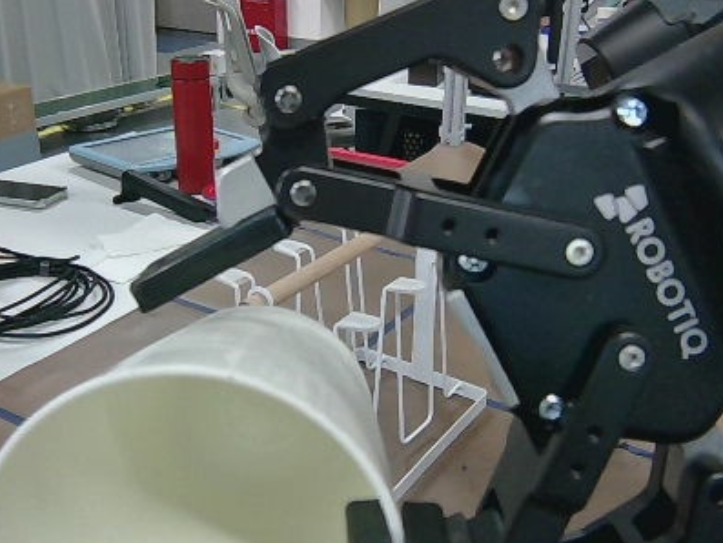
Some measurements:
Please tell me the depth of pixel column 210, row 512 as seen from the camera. 0.218 m
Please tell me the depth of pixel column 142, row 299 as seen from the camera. 0.178 m
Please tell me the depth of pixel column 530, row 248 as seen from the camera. 0.169 m
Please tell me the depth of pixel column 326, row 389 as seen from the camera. 0.173 m
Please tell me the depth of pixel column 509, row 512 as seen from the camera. 0.194 m
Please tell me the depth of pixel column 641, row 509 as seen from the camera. 0.207 m
